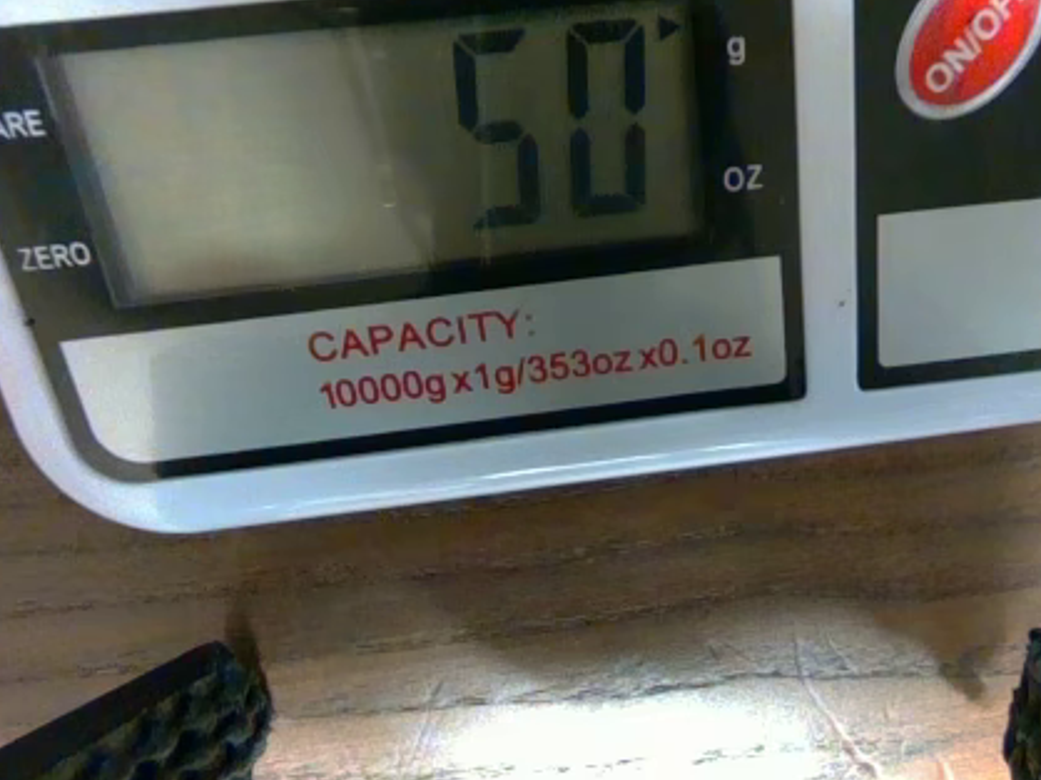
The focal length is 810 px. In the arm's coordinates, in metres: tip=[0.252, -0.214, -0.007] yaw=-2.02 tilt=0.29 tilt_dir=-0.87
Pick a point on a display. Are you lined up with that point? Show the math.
Display: pixel (377, 168)
Where the gripper would land: (626, 669)
Gap right in the picture ≈ -0.024 m
Gap up in the picture ≈ 0.058 m
Picture right, in the arm's axes = (cos(yaw), sin(yaw)) = (cos(-2.02), sin(-2.02)) = (-0.434, -0.901)
Picture up, in the arm's axes = (-sin(yaw), cos(yaw)) = (0.901, -0.434)
Move = gap right × picture right + gap up × picture up = -0.024 × (-0.434, -0.901) + 0.058 × (0.901, -0.434) = (0.063, -0.004) m
Target = tip + move = (0.252, -0.214) + (0.063, -0.004) = (0.315, -0.218) m
Length of the move = √(0.063² + (-0.004)²) = 0.063 m
Lined up (within 0.02 m)? 0.063 ≥ 0.02, so no
